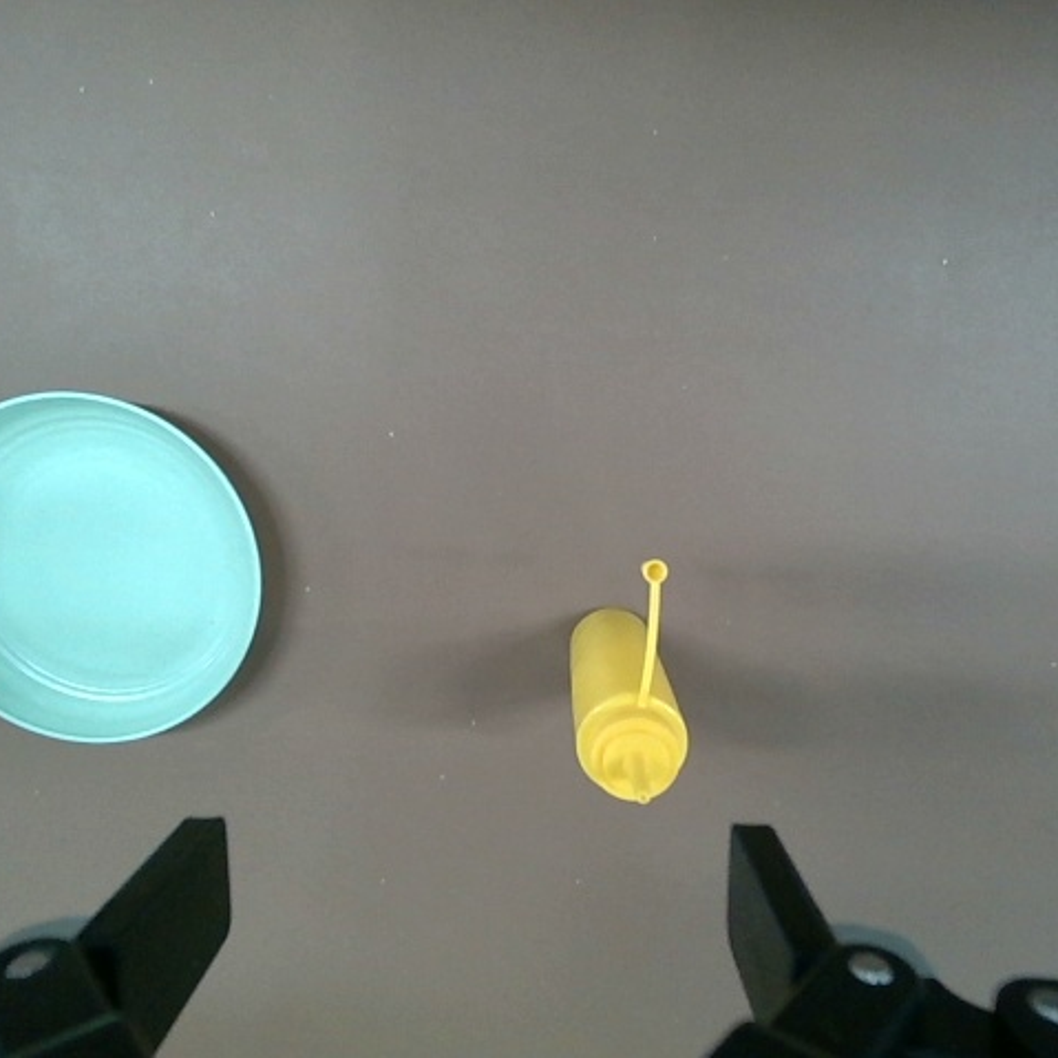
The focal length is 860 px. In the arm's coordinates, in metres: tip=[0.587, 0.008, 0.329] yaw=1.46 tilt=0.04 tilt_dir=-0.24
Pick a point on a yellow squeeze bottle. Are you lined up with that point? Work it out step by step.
Yellow squeeze bottle: at (632, 736)
Spot straight below the gripper: (520, 548)
Gap right in the image ~ 0.048 m
Gap up in the image ~ -0.055 m
Image right, in the arm's axes = (cos(yaw), sin(yaw)) = (cos(1.46), sin(1.46)) = (0.111, 0.994)
Image up, in the arm's axes = (-sin(yaw), cos(yaw)) = (-0.994, 0.111)
Move = gap right * image right + gap up * image up = 0.048 * (0.111, 0.994) + (-0.055) * (-0.994, 0.111) = (0.060, 0.042) m
Goal = tip + move = (0.587, 0.008) + (0.060, 0.042) = (0.647, 0.050) m
Distance to move = sqrt(0.060**2 + 0.042**2) = 0.073 m
Lined up (within 0.02 m)? 0.073 >= 0.02, so no
